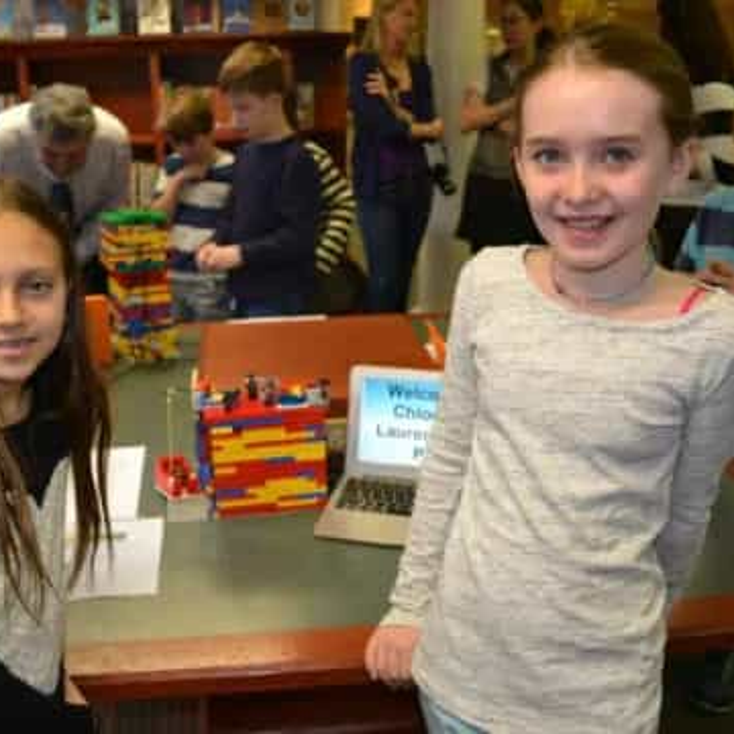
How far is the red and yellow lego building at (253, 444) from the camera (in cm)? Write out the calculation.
Opposite edges: (260, 376), (260, 514)
True size ≈ 22.9 cm
Apparent size = 514 − 376 = 138 px
Focal length ≈ 930 px
Depth = focal length × true size ÷ apparent size = 930 × 22.9 ÷ 138 = 154.3 cm
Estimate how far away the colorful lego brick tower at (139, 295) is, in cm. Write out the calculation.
Opposite edges: (130, 207), (144, 363)
True size ≈ 37.9 cm
Apparent size = √((144 − 130)² + (363 − 207)²) = 157 px
Depth = focal length × true size ÷ apparent size = 930 × 37.9 ÷ 157 = 224.5 cm
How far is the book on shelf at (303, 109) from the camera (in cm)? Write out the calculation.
Opposite edges: (305, 82), (304, 131)
True size ≈ 23.1 cm
Apparent size = √((305 − 304)² + (131 − 82)²) = 49 px
Depth = focal length × true size ÷ apparent size = 930 × 23.1 ÷ 49 = 438.4 cm
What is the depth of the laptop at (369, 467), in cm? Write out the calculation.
Opposite edges: (398, 368), (358, 542)
True size ≈ 30.2 cm
Apparent size = √((398 − 358)² + (542 − 368)²) = 179 px
Depth = focal length × true size ÷ apparent size = 930 × 30.2 ÷ 179 = 156.9 cm
